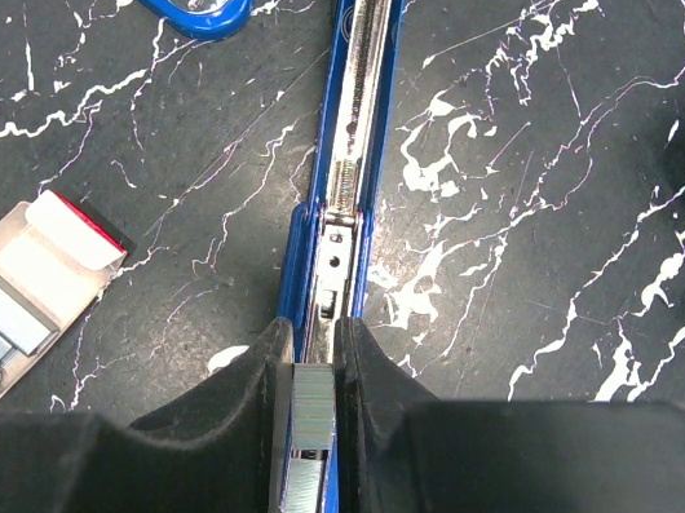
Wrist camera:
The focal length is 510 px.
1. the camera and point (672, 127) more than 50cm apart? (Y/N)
N.
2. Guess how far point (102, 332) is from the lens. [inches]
7.8
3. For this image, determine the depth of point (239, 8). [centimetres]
19.5
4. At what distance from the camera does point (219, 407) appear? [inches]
3.1
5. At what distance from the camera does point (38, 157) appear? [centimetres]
19.4
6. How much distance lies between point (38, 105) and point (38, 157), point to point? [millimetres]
20
